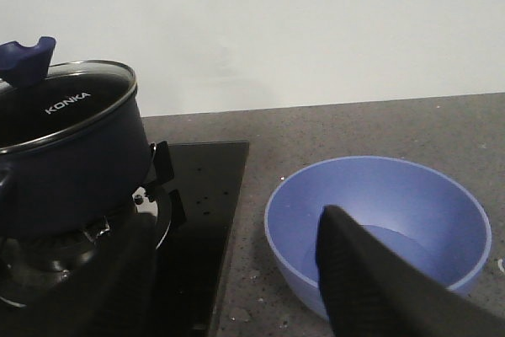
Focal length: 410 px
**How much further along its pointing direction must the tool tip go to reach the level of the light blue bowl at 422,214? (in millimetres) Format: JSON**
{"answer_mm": 188}

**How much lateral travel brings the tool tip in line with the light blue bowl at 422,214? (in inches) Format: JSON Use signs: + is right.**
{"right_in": 5.9}

